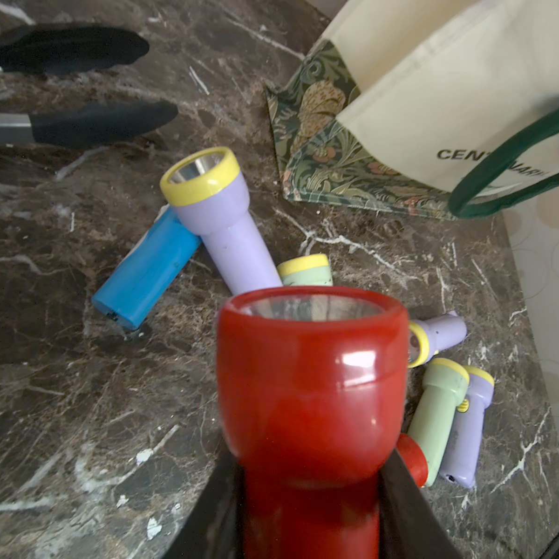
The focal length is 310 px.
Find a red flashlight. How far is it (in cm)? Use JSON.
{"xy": [312, 346], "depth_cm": 5.7}
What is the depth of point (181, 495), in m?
0.201
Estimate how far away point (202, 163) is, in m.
0.187
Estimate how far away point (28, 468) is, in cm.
16.3
